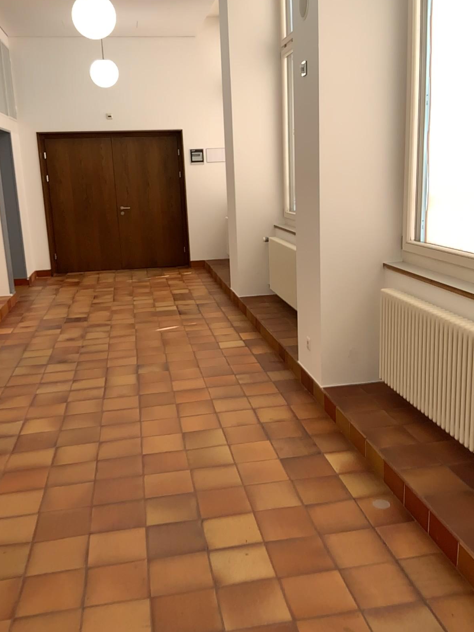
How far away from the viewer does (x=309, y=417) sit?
4.11 metres

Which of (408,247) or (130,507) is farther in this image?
(408,247)

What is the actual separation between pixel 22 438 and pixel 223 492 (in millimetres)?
1440

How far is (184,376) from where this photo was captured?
499 cm

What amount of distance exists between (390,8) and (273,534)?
3.10 metres

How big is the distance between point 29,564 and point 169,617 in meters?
0.71

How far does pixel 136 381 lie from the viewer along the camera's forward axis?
4.89 m

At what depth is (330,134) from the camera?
398 cm

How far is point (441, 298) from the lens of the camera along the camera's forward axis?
11.3 feet

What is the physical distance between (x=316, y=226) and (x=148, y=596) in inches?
102

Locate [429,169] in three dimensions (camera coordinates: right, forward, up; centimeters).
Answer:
(126, 412, 96)

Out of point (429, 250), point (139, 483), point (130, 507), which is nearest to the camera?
point (130, 507)

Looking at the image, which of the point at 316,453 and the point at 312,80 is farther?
the point at 312,80

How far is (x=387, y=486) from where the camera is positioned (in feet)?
10.3

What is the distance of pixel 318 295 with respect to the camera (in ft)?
14.1

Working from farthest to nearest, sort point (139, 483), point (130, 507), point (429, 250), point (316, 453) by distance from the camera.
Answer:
point (429, 250) > point (316, 453) > point (139, 483) > point (130, 507)

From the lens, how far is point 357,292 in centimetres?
420

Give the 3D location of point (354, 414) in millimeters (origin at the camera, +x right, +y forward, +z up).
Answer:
(722, 3903, -606)

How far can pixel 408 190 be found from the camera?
4.07m

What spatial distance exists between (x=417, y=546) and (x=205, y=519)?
3.09 ft

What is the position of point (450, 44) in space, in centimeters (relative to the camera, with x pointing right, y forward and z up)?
(133, 392, 170)

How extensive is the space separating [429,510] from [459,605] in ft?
1.61

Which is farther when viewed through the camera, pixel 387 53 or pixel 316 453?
pixel 387 53
